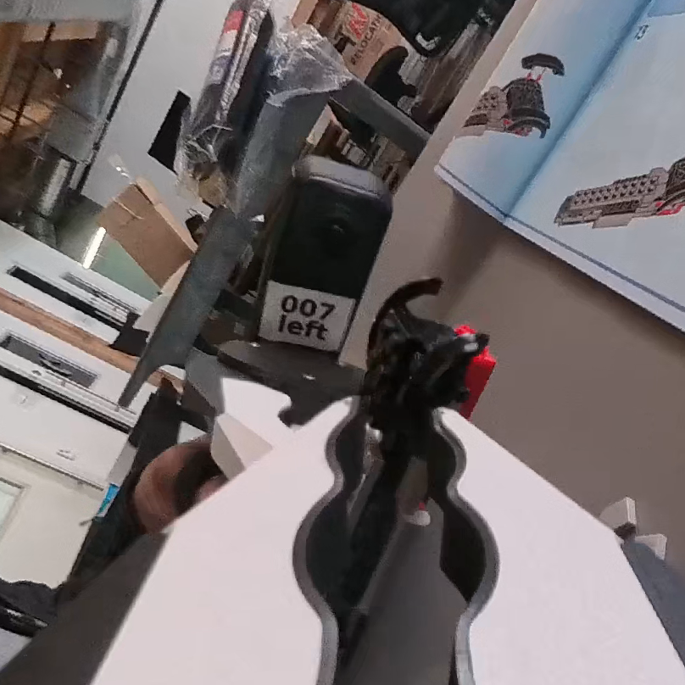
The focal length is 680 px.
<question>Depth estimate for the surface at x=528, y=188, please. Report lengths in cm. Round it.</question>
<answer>It's 35 centimetres away.</answer>
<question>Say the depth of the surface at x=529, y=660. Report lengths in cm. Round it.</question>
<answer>That's 7 centimetres.</answer>
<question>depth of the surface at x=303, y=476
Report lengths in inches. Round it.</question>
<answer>Roughly 4 inches from the viewpoint.</answer>
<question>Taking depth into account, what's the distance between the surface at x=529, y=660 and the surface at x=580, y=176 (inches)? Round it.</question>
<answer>10 inches</answer>
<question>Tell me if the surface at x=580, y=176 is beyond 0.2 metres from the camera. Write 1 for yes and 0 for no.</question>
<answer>1</answer>
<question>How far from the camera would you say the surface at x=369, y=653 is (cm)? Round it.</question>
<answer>The depth is 25 centimetres.</answer>
